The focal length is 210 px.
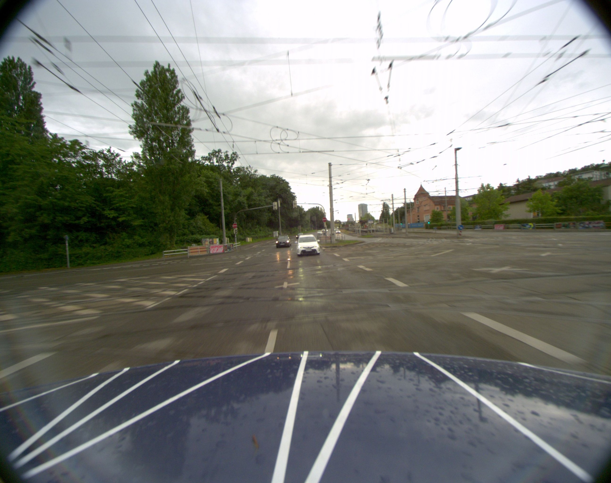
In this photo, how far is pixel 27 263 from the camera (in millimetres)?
18776

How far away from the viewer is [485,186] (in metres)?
48.2

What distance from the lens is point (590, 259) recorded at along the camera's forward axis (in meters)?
5.51

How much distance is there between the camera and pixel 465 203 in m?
58.2

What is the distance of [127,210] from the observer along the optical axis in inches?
883

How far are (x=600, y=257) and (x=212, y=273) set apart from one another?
1366cm

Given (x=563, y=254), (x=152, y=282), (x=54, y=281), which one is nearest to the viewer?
(x=563, y=254)

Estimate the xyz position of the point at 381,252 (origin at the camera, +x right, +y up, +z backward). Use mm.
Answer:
(2972, -359, -8514)

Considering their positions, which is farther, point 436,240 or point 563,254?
point 436,240

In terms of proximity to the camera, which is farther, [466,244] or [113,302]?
[466,244]

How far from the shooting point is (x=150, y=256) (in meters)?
22.9

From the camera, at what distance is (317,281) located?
7.98 meters

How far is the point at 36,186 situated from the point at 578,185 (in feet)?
263

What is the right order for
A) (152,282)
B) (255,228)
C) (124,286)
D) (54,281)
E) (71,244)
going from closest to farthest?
1. (124,286)
2. (152,282)
3. (54,281)
4. (71,244)
5. (255,228)

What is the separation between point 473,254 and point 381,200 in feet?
147

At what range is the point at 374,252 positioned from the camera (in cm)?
858

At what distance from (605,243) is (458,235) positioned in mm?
6490

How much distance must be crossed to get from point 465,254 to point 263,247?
26766mm

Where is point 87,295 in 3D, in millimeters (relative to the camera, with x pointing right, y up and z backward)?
(-7763, -1825, -7585)

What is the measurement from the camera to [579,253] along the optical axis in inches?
247

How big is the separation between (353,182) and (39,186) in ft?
93.8

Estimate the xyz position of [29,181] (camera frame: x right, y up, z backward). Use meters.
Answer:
(-23.65, 5.36, -18.30)

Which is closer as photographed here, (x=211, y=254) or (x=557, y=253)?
(x=557, y=253)
